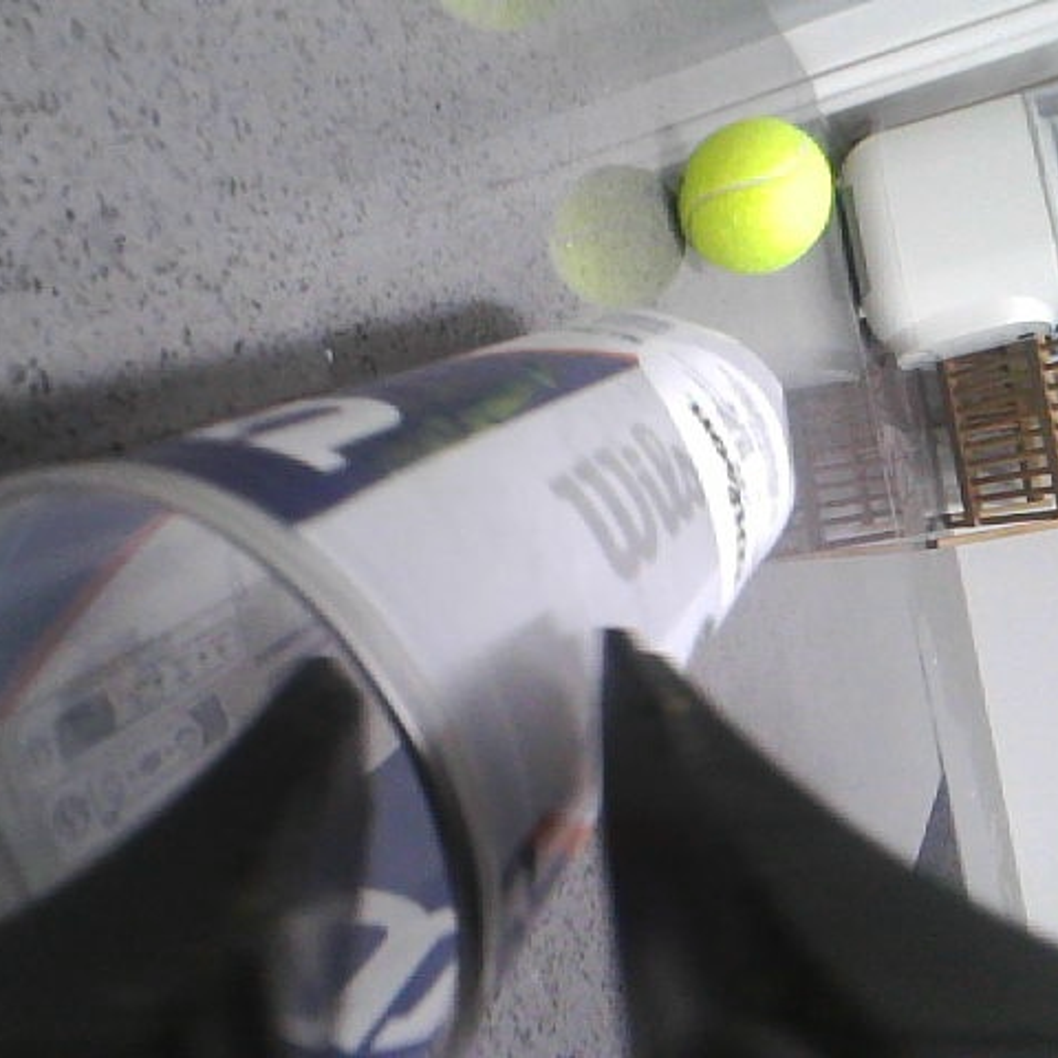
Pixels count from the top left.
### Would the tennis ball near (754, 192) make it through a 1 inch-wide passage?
nope

